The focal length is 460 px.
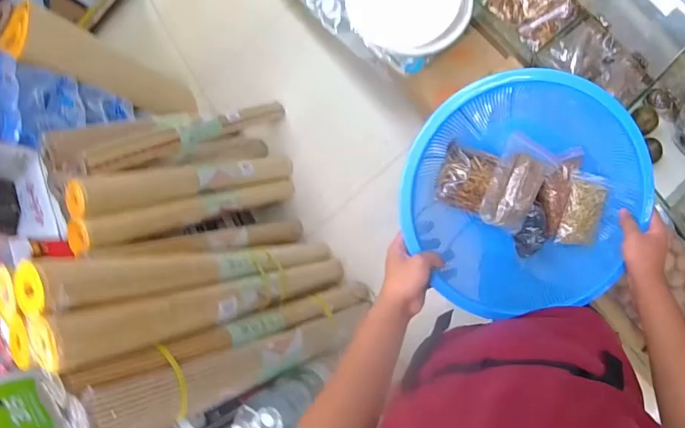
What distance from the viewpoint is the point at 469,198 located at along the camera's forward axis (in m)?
0.660

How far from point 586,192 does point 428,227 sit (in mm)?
245

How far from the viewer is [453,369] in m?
0.459

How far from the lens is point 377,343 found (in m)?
0.541

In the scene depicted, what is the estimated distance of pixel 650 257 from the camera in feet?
1.658

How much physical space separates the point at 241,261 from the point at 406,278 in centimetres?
62.3

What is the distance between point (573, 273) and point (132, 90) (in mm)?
1661

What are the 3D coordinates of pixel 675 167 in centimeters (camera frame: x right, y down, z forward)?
(68.8, -8.4, 76.7)

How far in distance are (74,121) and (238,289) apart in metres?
0.665

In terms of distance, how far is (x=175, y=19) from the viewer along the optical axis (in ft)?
7.142

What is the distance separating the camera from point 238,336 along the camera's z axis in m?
0.971

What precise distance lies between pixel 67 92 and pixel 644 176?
4.618 feet

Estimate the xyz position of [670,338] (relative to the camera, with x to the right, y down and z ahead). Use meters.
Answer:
(0.367, 0.155, 0.413)

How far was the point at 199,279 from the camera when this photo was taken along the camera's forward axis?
0.915 m

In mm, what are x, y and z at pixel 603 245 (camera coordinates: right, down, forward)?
(389, 55, 610)

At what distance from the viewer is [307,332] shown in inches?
46.38

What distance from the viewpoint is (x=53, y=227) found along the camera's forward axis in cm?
92.0
